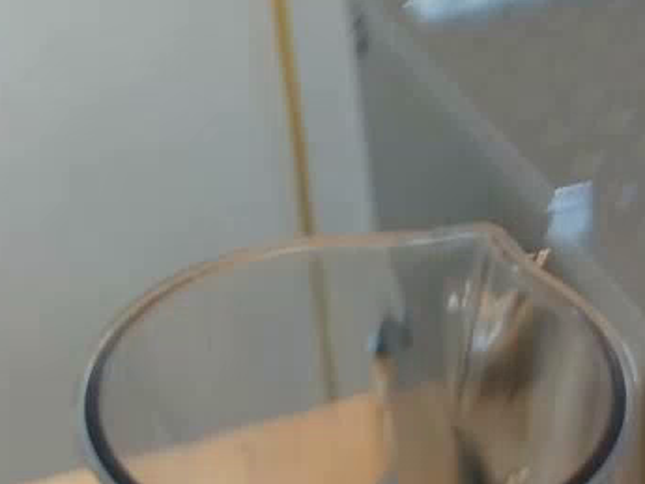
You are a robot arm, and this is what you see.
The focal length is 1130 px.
[request] How far off is the spot at pixel [247, 284] from whoever took this picture in mm?
[reply] 126 mm
[request] How much is the distance from the spot at pixel [206, 36] to the spot at pixel [186, 32] in mm?
[reply] 20 mm
[request] Between the spot at pixel [186, 32] and the spot at pixel [457, 111], which is further from where the shot was taken?
[reply] the spot at pixel [186, 32]
[request] The spot at pixel [490, 404] — depth in mm?
[reply] 127 mm
[request] Guess how far the spot at pixel [182, 256] is from the lens. (in mm)
[reply] 1161 mm
[request] Give the depth of the spot at pixel [311, 10] relative to the camera. (in mm)
[reply] 1088 mm
